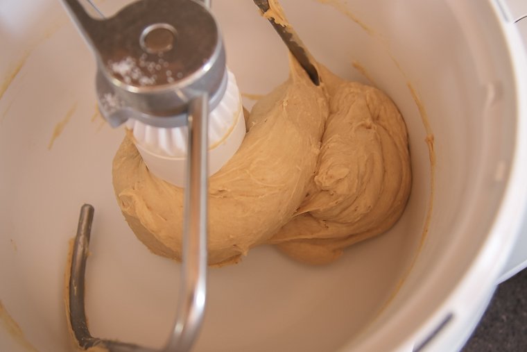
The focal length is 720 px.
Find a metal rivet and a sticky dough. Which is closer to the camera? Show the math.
Metal rivet: pixel (158, 38), depth ≈ 34.6 cm
Sticky dough: pixel (288, 176), depth ≈ 46.4 cm
Compare the depths: 34.6 < 46.4
Closer to the camera: metal rivet
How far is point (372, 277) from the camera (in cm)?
47.7
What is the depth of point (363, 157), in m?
0.478
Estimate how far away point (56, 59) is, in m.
0.539
